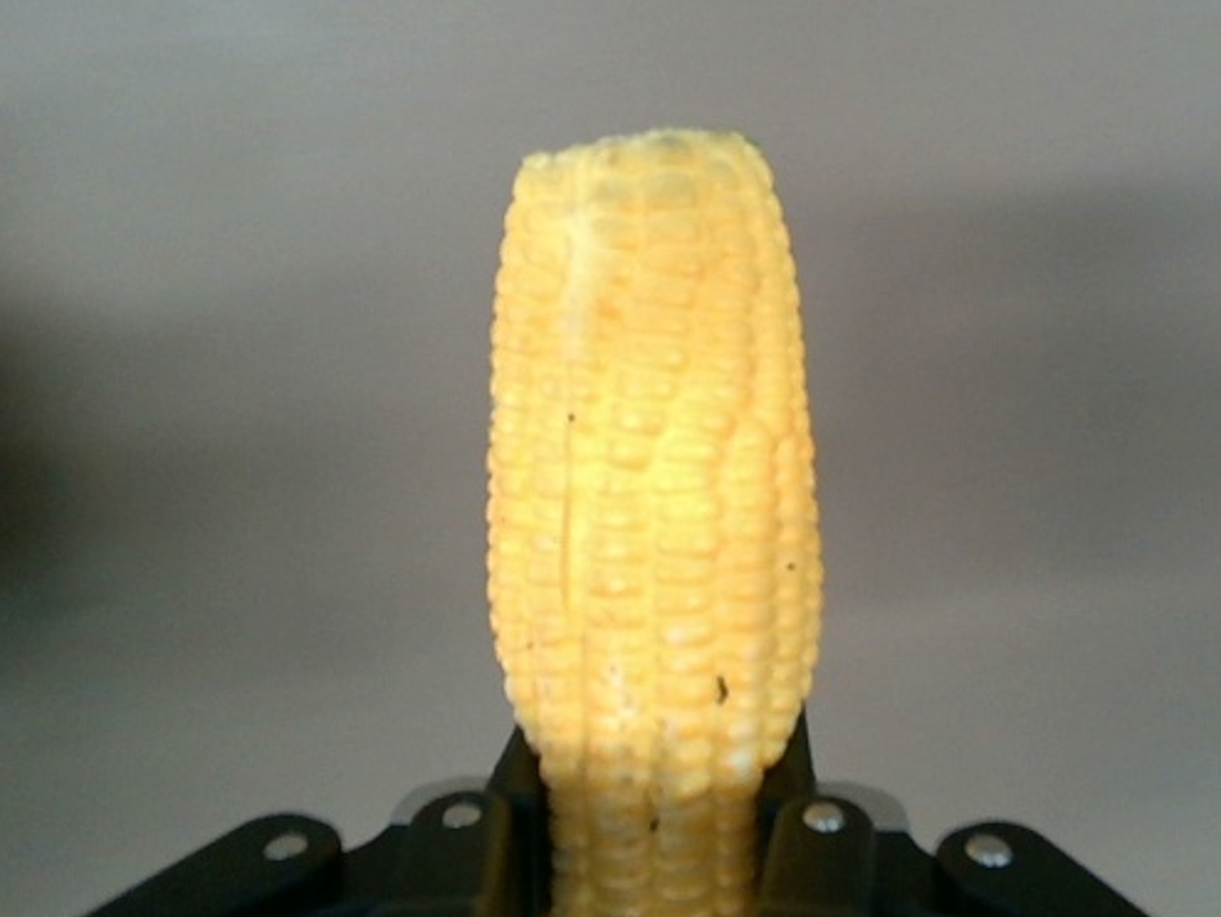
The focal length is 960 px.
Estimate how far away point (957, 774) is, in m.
0.449
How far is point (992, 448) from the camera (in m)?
0.401
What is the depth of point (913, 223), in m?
0.372
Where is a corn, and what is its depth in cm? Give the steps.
Position in the image: (656, 554)
Endpoints: (490, 558), (819, 558)
Apparent size = 819 - 490 = 329 px
Real size ~ 4.4 cm
Depth = focal length * real size / apparent size = 960 * 4.4 / 329 = 12.8 cm
